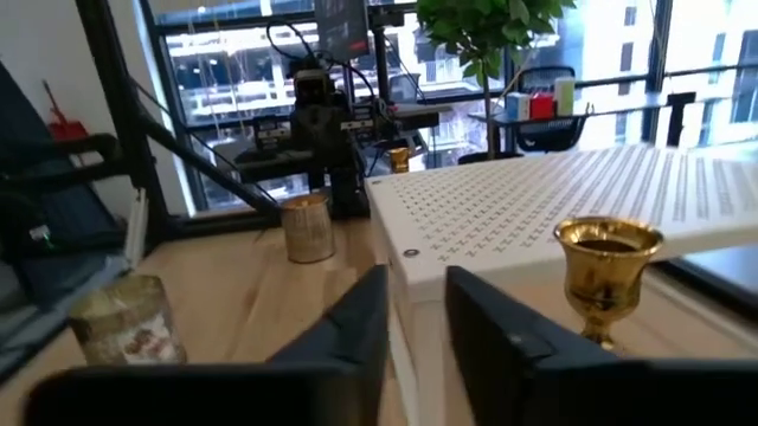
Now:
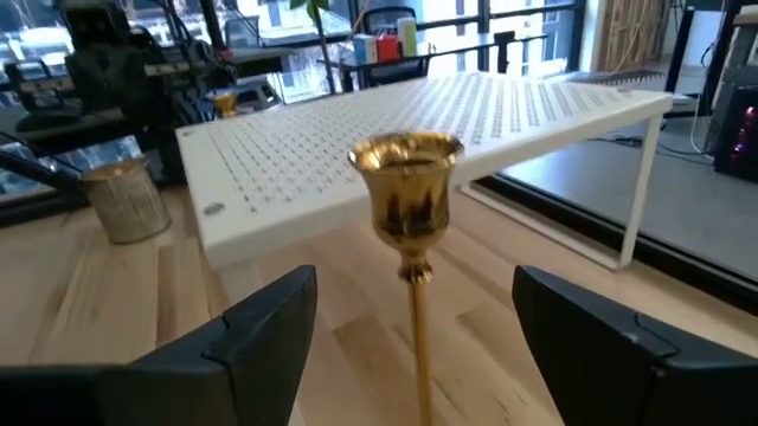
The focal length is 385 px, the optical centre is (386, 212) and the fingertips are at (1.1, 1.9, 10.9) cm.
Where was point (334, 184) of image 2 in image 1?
[511, 245]
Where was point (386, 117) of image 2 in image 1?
[554, 185]
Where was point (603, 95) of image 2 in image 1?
out of view
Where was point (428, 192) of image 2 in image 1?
[622, 273]
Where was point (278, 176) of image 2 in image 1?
[459, 231]
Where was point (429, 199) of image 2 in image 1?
[622, 279]
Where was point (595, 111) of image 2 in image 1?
out of view
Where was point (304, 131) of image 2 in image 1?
[476, 192]
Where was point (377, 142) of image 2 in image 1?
[578, 222]
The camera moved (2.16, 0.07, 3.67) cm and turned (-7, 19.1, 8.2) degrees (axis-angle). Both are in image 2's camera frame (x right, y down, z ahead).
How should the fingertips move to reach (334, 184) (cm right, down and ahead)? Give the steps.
Match in image 1: (511, 245)
Lens distortion: small
Corrected for the turn = (511, 245) rotated by (7, -19.1, -8.2) degrees = (379, 189)
Disparity in x = 379 − 334 = 45 px
Pixels from centre = 379 − 386 = -7 px
Depth = (focal length × move right − pixels from centre × move ahead) / disparity = (385 × 2.16 − (-7) × 3.67) / 45 = (831.6 − (-25.69)) / 45 = 857.29 / 45 = 19.1 cm
Right of the camera = (x − centre x) × depth / focal length = (334 − 386) × 19.1 / 385 = -2.6 cm
Down from the camera = (y − centre y) × depth / focal length = (184 − 212) × 19.1 / 385 = -1.4 cm
Offset = (right, down, depth) − fingertips = (-2.6, -1.4, 19.1) − (1.1, 1.9, 10.9) = (-3.7, -3.3, 8.2) cm
Would closing now pinch that exact spot? no
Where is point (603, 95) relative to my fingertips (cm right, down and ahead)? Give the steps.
Match in image 1: out of view, so can't triangulate
Depth by eye ≈ 28.7 cm
Right of the camera ≈ 16.3 cm
Down from the camera ≈ -8.9 cm
Offset = (right, down, depth) − fingertips = (16.3, -8.9, 28.7) − (1.1, 1.9, 10.9) = (15.2, -10.8, 17.8) cm
Would closing now pinch that exact spot? no
